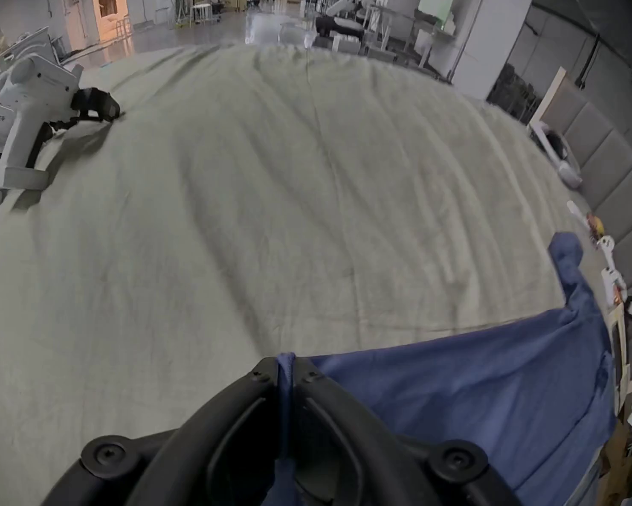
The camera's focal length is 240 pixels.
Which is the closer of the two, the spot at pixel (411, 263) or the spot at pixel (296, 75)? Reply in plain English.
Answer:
Between the spot at pixel (411, 263) and the spot at pixel (296, 75), the one that comes first in depth is the spot at pixel (411, 263).
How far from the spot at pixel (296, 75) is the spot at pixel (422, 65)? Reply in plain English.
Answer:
The distance of the spot at pixel (422, 65) from the spot at pixel (296, 75) is about 362.7 centimetres.
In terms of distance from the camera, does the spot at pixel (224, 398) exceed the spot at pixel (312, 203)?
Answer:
no
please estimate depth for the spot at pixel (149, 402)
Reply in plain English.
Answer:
The estimated depth of the spot at pixel (149, 402) from the camera is 11.4 centimetres.
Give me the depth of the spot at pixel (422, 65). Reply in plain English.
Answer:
From the viewpoint of this photo, the spot at pixel (422, 65) is 264.7 centimetres away.
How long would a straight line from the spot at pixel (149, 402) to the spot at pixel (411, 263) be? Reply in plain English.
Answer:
The spot at pixel (149, 402) and the spot at pixel (411, 263) sit about 24.5 centimetres from each other.
